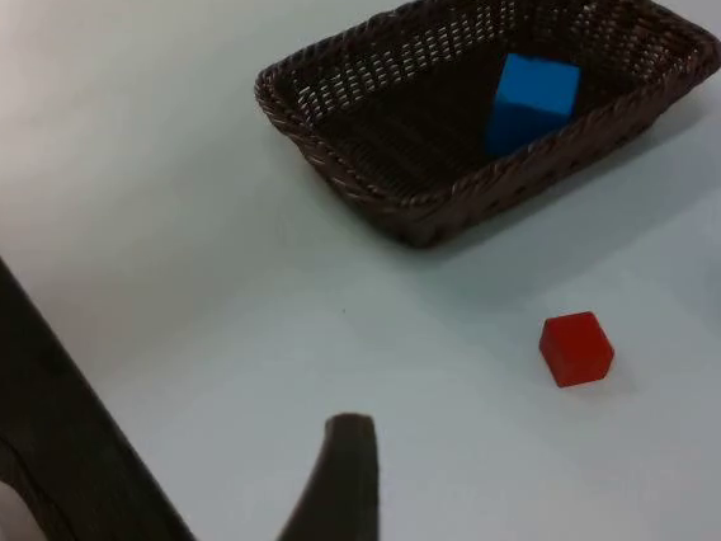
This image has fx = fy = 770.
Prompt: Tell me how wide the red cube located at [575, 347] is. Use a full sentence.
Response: The real width of the red cube located at [575, 347] is roughly 1.5 inches.

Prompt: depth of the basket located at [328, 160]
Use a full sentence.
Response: From where the picture was taken, the basket located at [328, 160] is about 19.4 inches away.

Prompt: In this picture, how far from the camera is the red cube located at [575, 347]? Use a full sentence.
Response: The red cube located at [575, 347] lies at roughly 17.0 inches from the camera.

